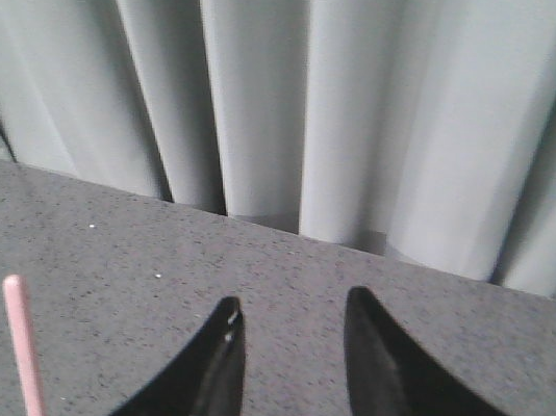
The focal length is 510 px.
point (206, 55) z-depth - 18.3 in
point (56, 74) z-depth - 18.6 in
point (133, 313) z-depth - 17.8 in
point (161, 244) z-depth - 20.0 in
point (335, 193) z-depth - 18.3 in
point (206, 278) z-depth - 18.7 in
point (206, 17) distance to camera - 15.5 in
